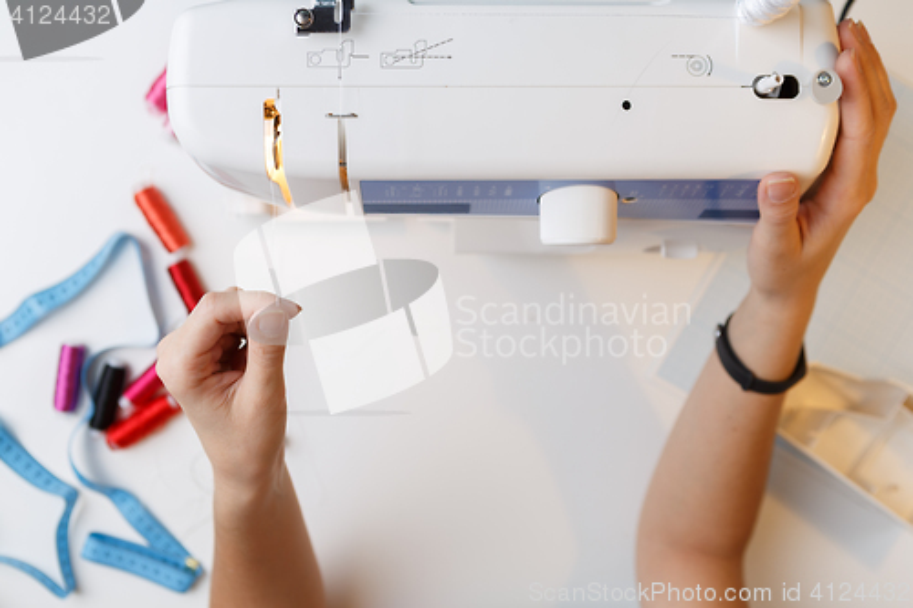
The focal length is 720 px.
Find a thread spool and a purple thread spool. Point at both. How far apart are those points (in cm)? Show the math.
Thread spool: pixel (141, 422), depth: about 53.0 cm
Purple thread spool: pixel (68, 377), depth: about 53.1 cm
Gap across the image: about 6.4 cm
Depth gap = 53.1 - 53.0 = 0.1 cm
Straight-line distance = sqrt(gap across the image^2 + depth gap^2) = sqrt(6.4^2 + 0.1^2) = 6.4 cm
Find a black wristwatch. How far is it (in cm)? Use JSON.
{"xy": [747, 373], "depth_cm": 45.7}
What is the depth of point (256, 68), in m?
0.36
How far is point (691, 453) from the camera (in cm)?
48.0
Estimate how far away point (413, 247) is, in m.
0.53
